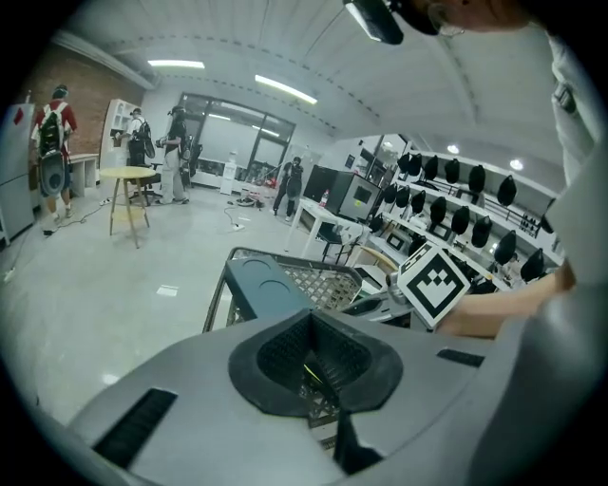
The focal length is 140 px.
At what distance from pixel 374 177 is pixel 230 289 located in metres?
6.269

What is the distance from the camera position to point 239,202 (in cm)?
300.7

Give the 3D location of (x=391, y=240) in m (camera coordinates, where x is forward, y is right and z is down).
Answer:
(1.661, 1.090, -0.010)

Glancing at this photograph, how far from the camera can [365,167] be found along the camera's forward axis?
4772mm

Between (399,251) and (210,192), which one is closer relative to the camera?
(399,251)

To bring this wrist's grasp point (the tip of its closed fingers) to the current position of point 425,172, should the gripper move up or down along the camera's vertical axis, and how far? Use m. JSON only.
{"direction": "up", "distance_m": 0.783}

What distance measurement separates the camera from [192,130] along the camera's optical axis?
2608 millimetres

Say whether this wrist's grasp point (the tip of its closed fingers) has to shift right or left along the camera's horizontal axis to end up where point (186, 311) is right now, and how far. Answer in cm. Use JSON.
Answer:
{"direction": "left", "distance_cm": 84.1}

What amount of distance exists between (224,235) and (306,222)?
77.78 inches

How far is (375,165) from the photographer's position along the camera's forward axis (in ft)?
16.209

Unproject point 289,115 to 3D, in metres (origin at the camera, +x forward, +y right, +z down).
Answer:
(3.206, -0.473, -3.529)

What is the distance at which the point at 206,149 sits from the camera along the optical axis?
303.5cm

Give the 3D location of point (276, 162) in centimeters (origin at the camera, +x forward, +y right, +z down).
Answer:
(387.8, -86.8, -233.8)

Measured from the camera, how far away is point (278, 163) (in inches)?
153.73

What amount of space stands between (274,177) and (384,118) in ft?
10.421

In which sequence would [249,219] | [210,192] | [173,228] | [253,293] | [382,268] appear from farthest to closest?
1. [210,192]
2. [249,219]
3. [382,268]
4. [173,228]
5. [253,293]

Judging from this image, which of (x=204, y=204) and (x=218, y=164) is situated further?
(x=218, y=164)

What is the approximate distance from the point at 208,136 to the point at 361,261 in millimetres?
4820

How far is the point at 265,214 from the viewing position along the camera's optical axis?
305.2 cm

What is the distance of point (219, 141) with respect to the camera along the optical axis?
3.069 metres

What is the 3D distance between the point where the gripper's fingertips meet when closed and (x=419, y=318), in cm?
12.0

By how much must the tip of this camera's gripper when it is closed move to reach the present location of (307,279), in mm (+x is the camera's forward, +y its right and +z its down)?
(447, -4, 99)

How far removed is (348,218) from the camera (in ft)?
4.956

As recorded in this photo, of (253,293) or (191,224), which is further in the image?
(191,224)

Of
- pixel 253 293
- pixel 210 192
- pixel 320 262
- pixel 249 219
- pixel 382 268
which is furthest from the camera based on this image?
pixel 210 192

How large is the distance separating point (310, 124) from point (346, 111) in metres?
1.416

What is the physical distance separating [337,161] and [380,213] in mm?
3471
